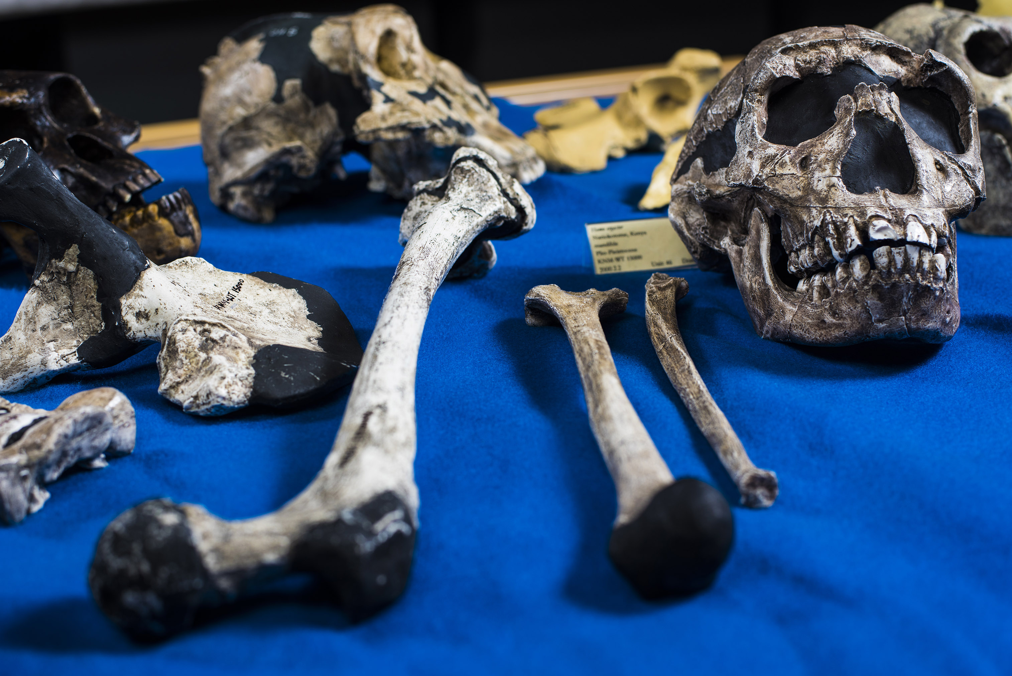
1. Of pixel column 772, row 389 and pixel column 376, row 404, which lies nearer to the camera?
pixel column 376, row 404
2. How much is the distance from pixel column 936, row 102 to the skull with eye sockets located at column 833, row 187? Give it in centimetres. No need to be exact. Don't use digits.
ten centimetres
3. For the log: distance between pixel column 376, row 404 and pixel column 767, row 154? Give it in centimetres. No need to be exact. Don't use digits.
twenty-five centimetres
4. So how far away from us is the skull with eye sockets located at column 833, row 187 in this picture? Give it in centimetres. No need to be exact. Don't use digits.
fifty-one centimetres
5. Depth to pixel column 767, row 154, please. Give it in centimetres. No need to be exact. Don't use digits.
fifty-three centimetres
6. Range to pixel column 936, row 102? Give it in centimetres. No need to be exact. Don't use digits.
fifty-five centimetres
